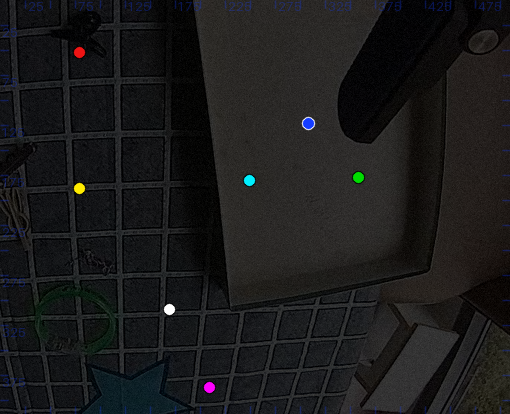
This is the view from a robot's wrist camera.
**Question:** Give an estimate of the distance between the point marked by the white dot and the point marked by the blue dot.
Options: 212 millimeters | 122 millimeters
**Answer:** 212 millimeters

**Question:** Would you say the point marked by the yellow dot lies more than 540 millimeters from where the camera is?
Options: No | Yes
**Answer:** No

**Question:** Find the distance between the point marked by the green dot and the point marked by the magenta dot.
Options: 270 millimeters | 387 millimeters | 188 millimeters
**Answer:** 270 millimeters

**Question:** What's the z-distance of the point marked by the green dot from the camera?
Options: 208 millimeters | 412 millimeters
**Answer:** 412 millimeters

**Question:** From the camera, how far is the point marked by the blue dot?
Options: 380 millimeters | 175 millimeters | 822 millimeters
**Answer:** 380 millimeters

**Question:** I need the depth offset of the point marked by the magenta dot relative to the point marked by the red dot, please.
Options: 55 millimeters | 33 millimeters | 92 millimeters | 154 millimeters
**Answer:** 154 millimeters

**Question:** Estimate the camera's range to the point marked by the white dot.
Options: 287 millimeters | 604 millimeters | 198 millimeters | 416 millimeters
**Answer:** 416 millimeters

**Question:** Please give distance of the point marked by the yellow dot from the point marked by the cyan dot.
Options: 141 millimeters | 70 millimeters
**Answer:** 141 millimeters

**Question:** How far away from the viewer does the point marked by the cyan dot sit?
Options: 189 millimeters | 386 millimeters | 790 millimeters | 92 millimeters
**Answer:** 386 millimeters

